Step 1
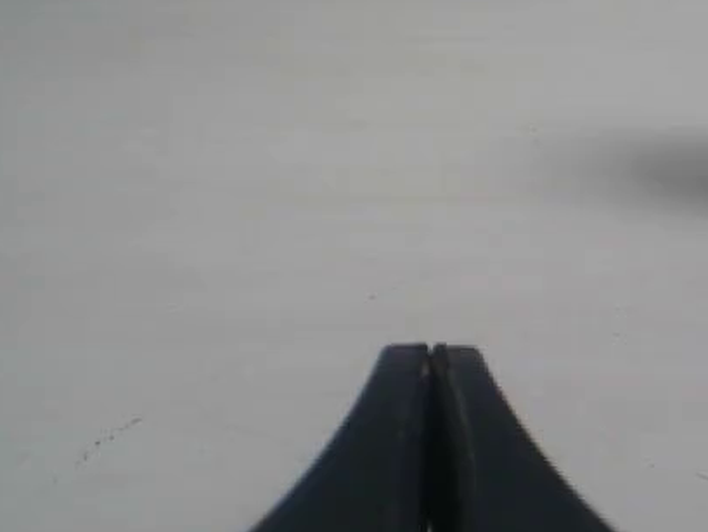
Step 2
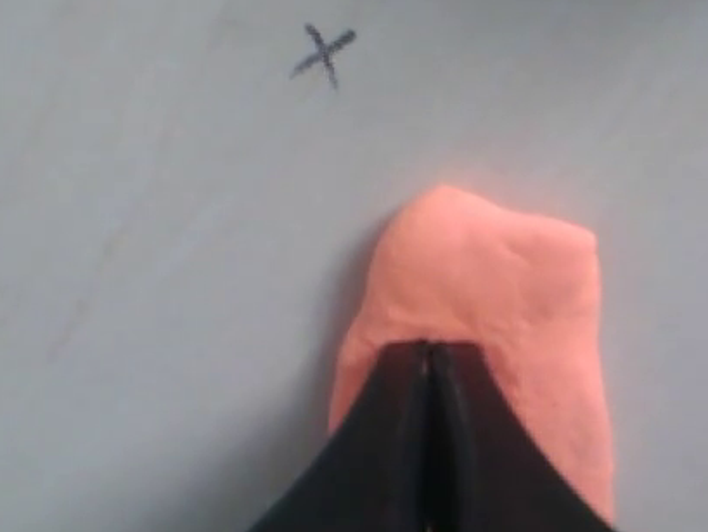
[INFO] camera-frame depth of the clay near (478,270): 0.110 metres.
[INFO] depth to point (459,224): 0.108 metres.
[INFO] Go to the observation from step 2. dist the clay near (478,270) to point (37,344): 0.059 metres.
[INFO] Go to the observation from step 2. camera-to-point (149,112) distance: 0.106 metres.
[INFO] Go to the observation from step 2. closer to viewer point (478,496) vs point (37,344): Point (478,496).
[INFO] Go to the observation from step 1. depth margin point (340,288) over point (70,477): 0.065 metres.
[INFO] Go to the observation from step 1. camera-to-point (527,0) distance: 0.615 metres.
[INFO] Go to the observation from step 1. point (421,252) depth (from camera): 0.404 metres.
